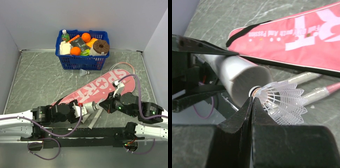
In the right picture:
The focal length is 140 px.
Q: How far is pixel 241,46 beyond pixel 290,26 as seen from the camera? [centimeters]
A: approx. 6.9 centimetres
Q: Could you work out the distance between pixel 220,142 and pixel 182,65? [centimeters]
A: approx. 21.5 centimetres
Q: how much further is pixel 182,65 than pixel 220,142 from the cam
[centimeters]
A: approx. 18.1 centimetres
